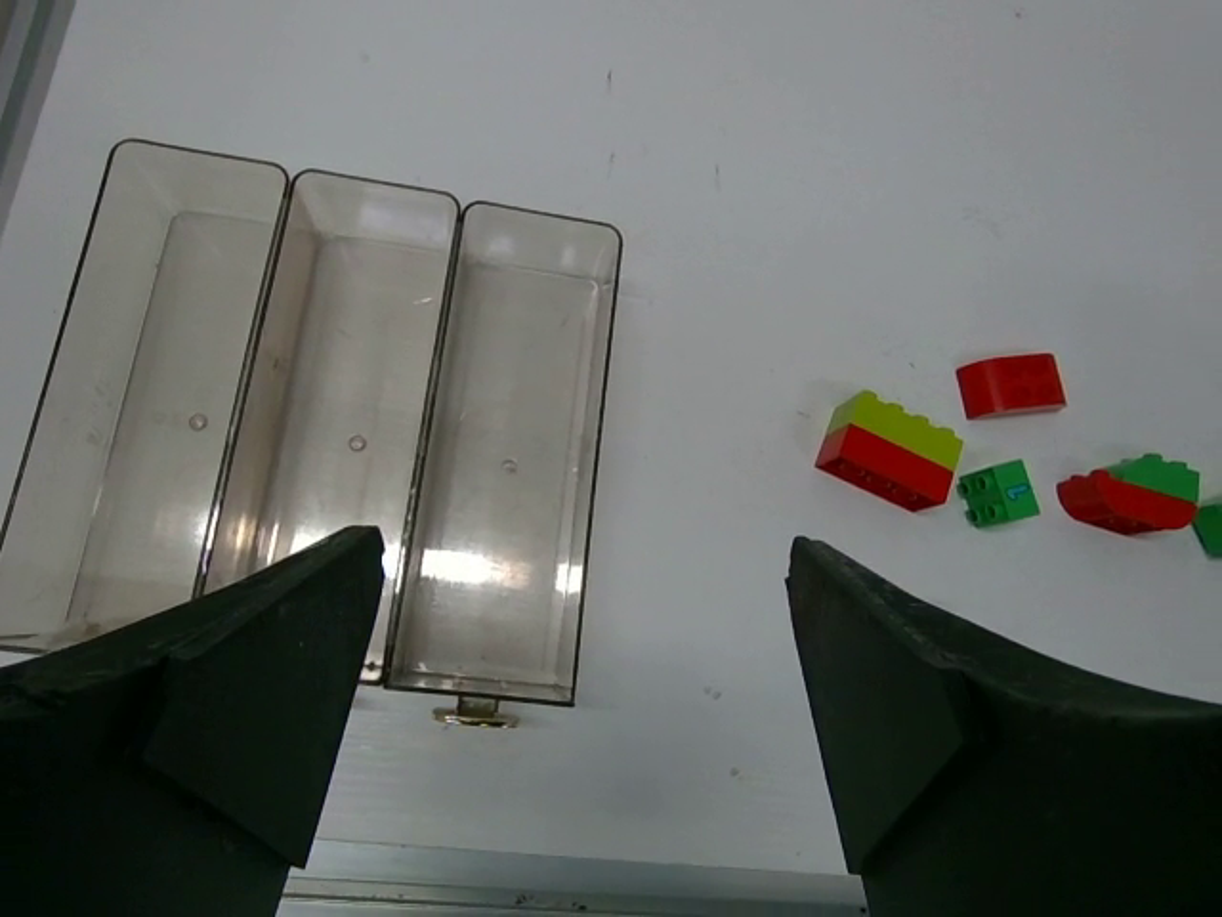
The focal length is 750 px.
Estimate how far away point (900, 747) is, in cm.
9.1
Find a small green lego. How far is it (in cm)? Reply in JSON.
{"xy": [999, 495], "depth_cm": 40.2}
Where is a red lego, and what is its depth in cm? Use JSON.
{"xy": [1020, 383], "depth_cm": 42.9}
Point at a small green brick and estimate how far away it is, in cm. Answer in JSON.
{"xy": [1152, 472], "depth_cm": 41.5}
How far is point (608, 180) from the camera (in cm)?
43.6
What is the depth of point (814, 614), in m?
0.129
